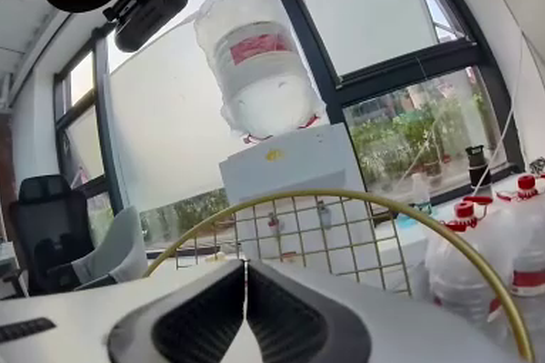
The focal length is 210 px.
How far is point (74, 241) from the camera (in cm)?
108.8
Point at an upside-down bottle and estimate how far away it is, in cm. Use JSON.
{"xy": [255, 69], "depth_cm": 49.9}
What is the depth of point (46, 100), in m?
1.913
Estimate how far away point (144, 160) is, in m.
1.530
